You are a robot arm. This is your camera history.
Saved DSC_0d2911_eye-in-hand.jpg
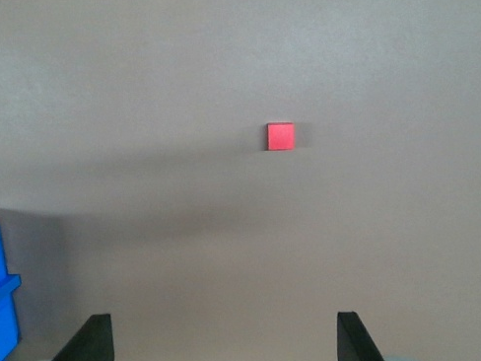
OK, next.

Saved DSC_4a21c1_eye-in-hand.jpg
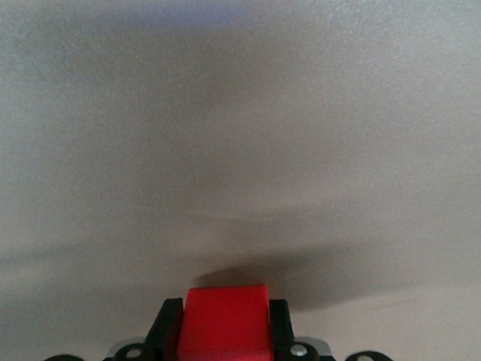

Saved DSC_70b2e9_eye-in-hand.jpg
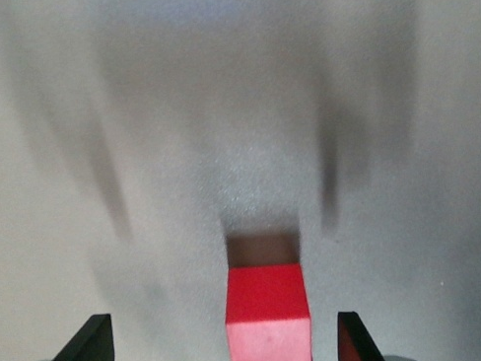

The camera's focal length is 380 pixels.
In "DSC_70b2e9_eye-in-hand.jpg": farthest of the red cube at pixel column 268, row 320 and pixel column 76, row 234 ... pixel column 76, row 234
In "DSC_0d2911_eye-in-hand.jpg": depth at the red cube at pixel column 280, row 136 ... 527 millimetres
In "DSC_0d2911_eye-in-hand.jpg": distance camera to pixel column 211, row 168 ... 575 millimetres
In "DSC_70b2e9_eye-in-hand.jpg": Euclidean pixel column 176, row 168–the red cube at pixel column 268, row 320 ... 74 millimetres
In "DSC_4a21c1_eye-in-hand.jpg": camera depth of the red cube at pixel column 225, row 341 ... 142 millimetres
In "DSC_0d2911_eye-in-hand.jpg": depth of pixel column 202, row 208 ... 590 millimetres
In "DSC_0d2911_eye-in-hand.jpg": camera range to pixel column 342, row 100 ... 544 millimetres
